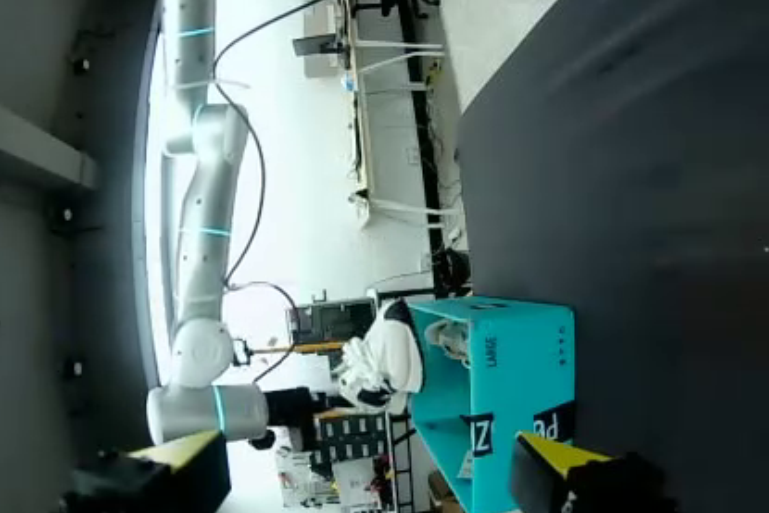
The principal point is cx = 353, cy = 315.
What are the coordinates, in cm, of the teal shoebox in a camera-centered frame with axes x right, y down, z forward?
[18.8, 10.6, 46.0]
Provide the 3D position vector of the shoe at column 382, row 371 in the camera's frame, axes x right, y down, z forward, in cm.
[2.5, 9.8, 55.0]
